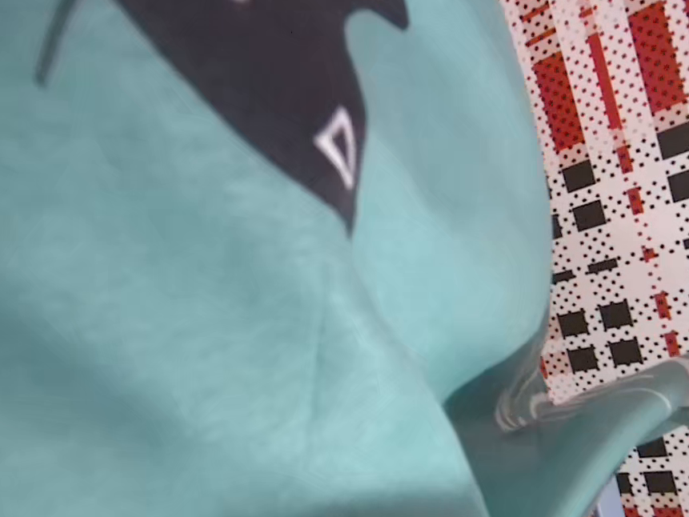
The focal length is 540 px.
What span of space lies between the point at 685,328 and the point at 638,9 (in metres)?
0.221

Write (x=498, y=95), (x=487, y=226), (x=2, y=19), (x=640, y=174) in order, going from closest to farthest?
(x=2, y=19) → (x=487, y=226) → (x=498, y=95) → (x=640, y=174)

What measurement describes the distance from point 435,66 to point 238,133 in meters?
0.079

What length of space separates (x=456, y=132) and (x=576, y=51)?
1.160ft

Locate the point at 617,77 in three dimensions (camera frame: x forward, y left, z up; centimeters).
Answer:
(42.1, -20.0, 12.1)

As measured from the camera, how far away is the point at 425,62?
130 mm

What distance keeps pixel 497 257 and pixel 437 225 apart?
3.0 cm

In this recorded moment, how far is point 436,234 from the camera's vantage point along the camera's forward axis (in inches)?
4.49

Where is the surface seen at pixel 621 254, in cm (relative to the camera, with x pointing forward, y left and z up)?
(43.6, -21.9, 0.0)

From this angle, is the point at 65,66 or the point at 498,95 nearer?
the point at 65,66

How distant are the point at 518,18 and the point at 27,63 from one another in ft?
1.493

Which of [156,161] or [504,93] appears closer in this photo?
[156,161]

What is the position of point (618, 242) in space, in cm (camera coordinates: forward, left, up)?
(43.7, -21.6, 0.8)

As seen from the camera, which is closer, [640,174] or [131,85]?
[131,85]

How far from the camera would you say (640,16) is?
409 mm

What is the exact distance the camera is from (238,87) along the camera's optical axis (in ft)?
0.229

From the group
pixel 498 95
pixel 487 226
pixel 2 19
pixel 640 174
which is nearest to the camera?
pixel 2 19

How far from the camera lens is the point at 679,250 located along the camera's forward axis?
0.416 m

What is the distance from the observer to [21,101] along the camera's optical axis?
0.180 ft

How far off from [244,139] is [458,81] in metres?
0.088

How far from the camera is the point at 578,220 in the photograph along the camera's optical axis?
449 millimetres

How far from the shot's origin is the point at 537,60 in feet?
1.467

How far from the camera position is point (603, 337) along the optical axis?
0.451 meters
